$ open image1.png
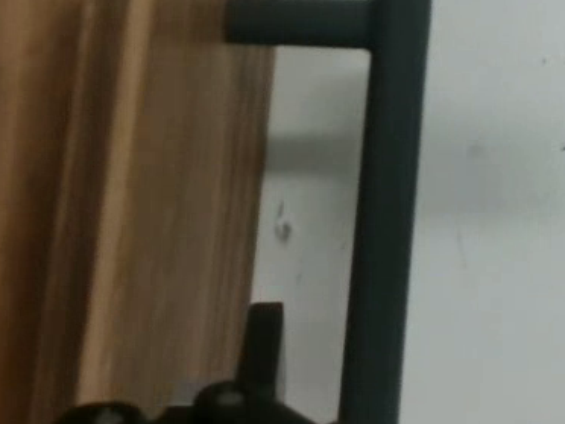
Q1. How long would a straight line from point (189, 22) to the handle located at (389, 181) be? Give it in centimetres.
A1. Looks like 6.2 cm.

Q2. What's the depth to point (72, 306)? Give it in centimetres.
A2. Maybe 18.2 cm.

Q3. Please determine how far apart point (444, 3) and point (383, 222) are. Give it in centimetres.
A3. The distance is about 11.5 cm.

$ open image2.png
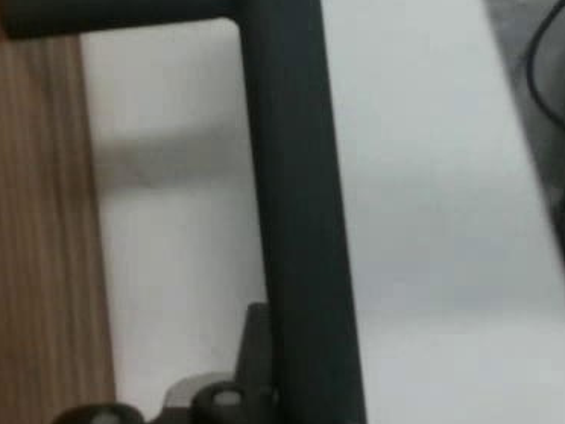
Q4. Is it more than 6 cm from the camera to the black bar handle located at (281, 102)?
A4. yes

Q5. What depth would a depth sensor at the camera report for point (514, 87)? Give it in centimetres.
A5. Somewhere near 78.5 cm.

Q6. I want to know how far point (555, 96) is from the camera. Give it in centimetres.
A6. Somewhere near 78.4 cm.

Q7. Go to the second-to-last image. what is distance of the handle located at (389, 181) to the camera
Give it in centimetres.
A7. Depth: 22.5 cm.

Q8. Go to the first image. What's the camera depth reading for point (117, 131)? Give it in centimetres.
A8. About 18.6 cm from the camera.

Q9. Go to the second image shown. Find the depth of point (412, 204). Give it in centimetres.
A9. 23.4 cm or so.

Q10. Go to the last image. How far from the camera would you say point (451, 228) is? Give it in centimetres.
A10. Estimated at 23.4 cm.

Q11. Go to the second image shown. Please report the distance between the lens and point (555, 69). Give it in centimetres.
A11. It's about 78.5 cm away.

